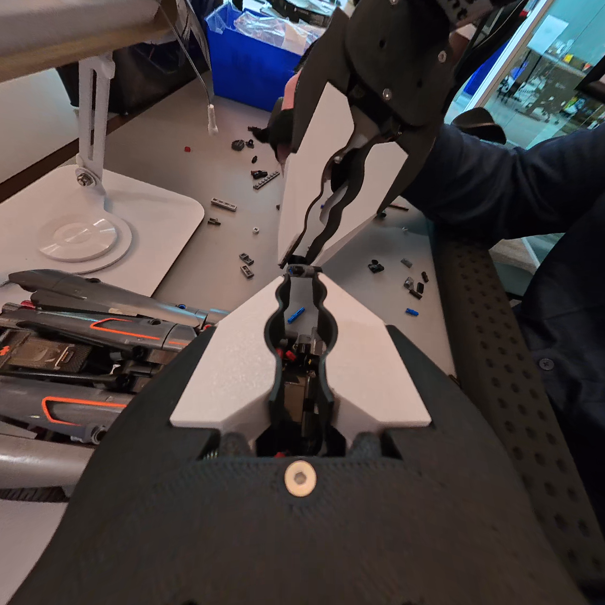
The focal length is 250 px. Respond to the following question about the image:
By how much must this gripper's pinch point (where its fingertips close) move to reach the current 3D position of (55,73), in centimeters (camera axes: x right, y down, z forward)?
(-38.8, -34.5, 24.7)

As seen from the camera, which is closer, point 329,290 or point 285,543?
point 285,543

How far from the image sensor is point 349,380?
7.3cm

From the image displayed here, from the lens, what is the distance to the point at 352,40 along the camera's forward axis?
13.3cm

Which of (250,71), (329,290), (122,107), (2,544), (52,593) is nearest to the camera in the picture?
(52,593)

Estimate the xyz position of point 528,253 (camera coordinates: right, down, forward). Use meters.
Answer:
(1.788, -0.389, 2.005)

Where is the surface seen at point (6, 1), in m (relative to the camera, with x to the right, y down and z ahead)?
(-0.120, -0.122, 0.103)

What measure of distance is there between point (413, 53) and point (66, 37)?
0.19 metres

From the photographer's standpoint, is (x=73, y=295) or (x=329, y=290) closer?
(x=329, y=290)

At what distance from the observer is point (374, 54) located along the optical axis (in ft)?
0.45

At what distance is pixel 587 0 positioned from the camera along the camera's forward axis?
2.90 m

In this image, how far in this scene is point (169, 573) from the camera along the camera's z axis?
3.9 centimetres

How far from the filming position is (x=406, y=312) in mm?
313

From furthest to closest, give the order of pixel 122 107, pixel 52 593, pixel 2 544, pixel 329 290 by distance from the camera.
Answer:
pixel 122 107, pixel 2 544, pixel 329 290, pixel 52 593

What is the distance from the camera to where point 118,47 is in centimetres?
17.1

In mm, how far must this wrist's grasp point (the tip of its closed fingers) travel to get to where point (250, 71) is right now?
527

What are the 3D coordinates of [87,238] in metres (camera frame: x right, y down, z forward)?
(-0.205, -0.061, 0.242)

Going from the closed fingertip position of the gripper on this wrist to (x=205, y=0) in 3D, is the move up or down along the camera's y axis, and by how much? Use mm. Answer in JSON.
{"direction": "up", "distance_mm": 549}

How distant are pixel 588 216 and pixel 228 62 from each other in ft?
1.97

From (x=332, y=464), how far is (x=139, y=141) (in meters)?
0.47

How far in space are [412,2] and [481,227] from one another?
1.078 feet

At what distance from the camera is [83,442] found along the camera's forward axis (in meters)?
0.13

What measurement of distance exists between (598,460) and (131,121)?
0.73 m

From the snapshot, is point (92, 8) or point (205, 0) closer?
point (92, 8)

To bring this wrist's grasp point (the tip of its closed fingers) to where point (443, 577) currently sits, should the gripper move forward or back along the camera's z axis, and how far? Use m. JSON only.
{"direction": "back", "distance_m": 0.113}

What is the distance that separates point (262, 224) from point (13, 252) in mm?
237

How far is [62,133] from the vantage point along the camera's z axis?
0.33 m
